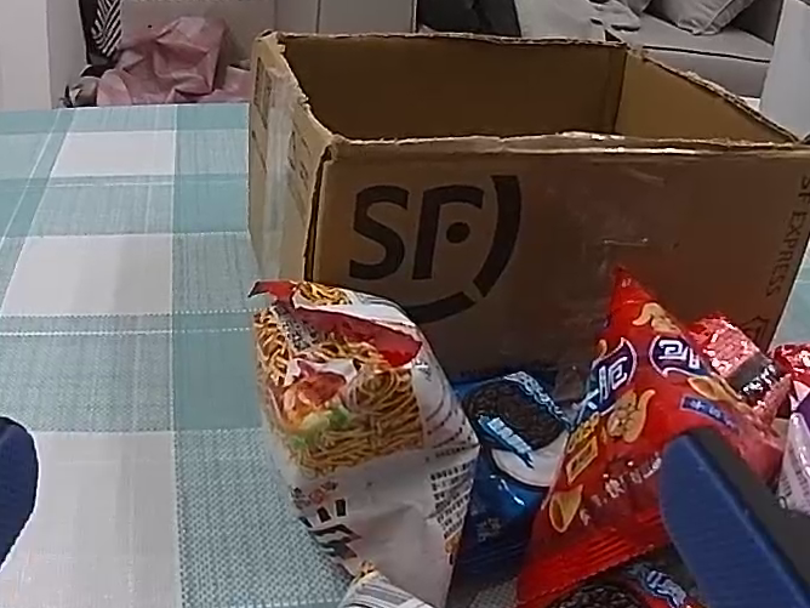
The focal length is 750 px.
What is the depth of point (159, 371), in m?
0.337
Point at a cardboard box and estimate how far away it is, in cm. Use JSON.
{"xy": [477, 185], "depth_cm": 26.1}
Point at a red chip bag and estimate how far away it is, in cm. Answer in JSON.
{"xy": [652, 381], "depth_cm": 20.4}
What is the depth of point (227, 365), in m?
0.346
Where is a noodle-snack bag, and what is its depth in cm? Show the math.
Location: (376, 447)
Endpoints: (282, 470), (459, 401)
Size in the image = √((459 - 282)² + (470 - 401)²) = 190 px
True size ≈ 5.7 cm
Distance = focal length · true size / size in the image = 750 · 5.7 / 190 = 22.5 cm
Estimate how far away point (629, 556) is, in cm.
19.1
